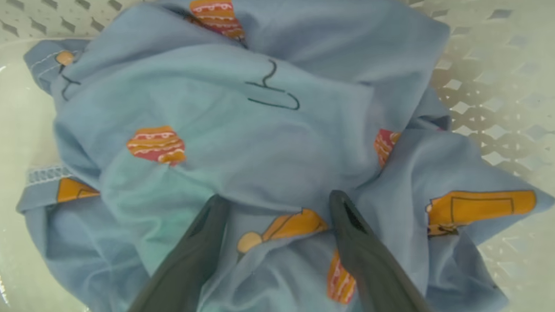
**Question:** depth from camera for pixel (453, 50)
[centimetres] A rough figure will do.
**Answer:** Approximately 10 centimeters.

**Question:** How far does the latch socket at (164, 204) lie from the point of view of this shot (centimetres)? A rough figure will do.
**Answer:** I can't spot any latch socket.

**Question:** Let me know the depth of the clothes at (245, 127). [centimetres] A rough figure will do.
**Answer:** Approximately 8 centimeters.

